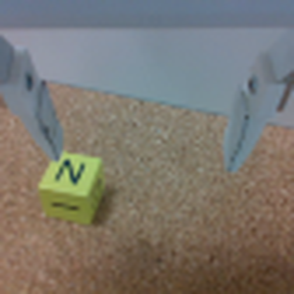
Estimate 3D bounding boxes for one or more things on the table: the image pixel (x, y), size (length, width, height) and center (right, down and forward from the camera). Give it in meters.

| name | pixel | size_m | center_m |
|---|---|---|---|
| yellow letter cube | [71, 187] | [0.067, 0.038, 0.035] | [-0.050, 0.019, 0.276] |

